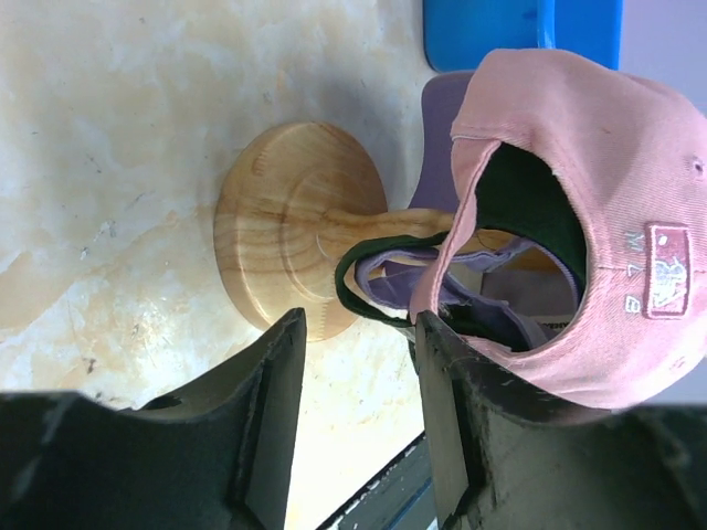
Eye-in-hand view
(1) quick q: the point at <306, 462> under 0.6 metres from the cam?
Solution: Yes
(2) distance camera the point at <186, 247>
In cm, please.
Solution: Around 24.5 centimetres
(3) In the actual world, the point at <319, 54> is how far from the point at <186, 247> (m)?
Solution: Around 0.173 metres
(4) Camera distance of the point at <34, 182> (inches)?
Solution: Around 7.3 inches
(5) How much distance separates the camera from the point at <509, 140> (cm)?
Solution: Around 16.1 centimetres
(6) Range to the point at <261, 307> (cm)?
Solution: Around 26.6 centimetres
